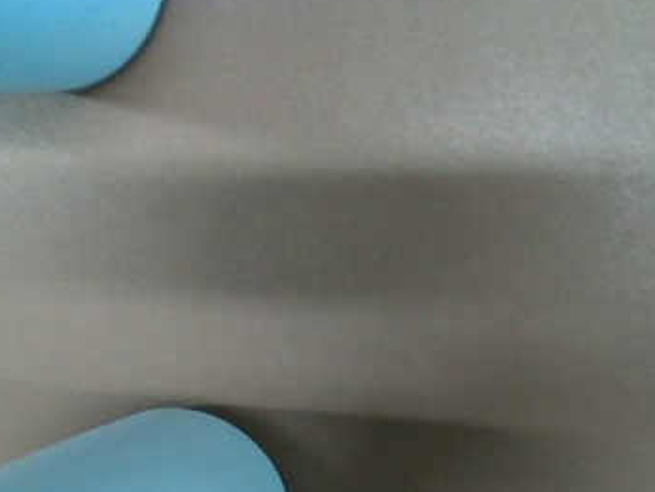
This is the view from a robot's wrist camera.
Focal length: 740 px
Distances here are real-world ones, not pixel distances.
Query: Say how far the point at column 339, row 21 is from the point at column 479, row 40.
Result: approximately 3.1 cm
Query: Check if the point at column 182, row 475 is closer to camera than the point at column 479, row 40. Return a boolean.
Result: true
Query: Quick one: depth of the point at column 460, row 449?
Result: approximately 17.0 cm
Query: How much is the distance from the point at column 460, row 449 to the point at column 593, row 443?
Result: approximately 3.0 cm
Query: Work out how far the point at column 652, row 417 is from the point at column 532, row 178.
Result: approximately 6.0 cm
